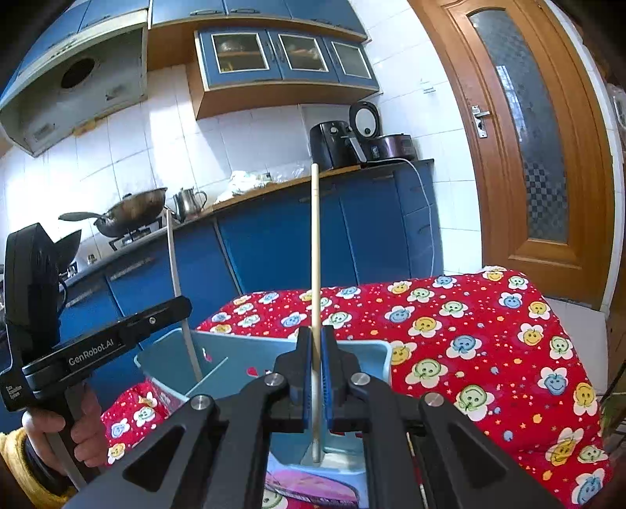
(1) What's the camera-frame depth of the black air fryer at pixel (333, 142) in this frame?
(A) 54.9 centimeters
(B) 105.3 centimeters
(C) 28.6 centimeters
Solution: (B)
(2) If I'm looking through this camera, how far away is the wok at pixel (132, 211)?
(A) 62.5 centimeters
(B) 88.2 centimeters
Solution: (A)
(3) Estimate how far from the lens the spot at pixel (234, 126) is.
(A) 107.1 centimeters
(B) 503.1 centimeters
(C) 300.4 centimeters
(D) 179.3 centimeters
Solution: (A)
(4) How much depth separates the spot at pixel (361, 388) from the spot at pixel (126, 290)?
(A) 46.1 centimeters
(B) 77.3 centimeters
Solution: (A)
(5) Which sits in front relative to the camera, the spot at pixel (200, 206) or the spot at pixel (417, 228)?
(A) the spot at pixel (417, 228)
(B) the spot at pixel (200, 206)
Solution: (B)
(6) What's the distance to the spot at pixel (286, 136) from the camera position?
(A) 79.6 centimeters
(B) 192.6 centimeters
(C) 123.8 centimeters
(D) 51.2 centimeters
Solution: (C)
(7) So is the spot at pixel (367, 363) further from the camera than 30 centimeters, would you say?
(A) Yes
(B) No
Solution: (B)
